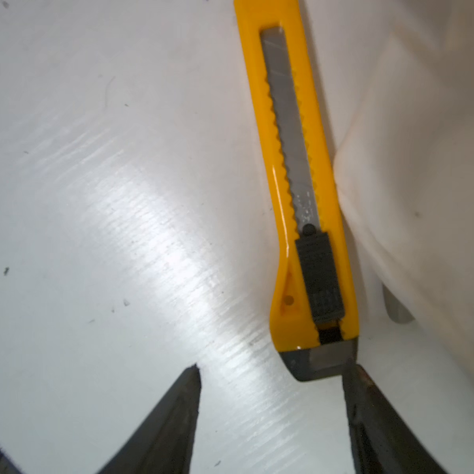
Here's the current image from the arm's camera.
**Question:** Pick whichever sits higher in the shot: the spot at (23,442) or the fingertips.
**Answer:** The fingertips

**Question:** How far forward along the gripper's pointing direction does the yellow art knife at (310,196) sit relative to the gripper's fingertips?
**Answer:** 4.3 centimeters

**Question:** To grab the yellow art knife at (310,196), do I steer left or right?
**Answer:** Right

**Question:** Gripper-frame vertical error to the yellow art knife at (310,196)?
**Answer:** Up: 5.1 centimeters

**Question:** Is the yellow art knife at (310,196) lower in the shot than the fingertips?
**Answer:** No

